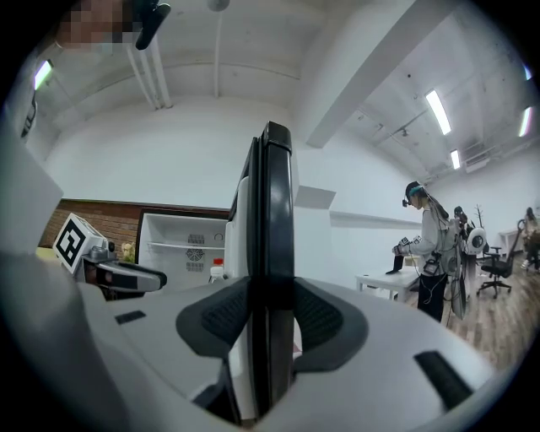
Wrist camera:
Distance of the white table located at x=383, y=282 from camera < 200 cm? Yes
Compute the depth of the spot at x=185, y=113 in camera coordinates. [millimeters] The camera is 1175 mm from the spot at x=185, y=113.
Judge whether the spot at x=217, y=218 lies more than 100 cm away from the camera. No
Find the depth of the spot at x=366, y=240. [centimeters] Roughly 142.9 cm from the viewpoint.
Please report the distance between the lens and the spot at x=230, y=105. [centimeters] 138.3 cm or so.
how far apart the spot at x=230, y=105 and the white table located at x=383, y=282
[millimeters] Around 2712 mm, point to point.
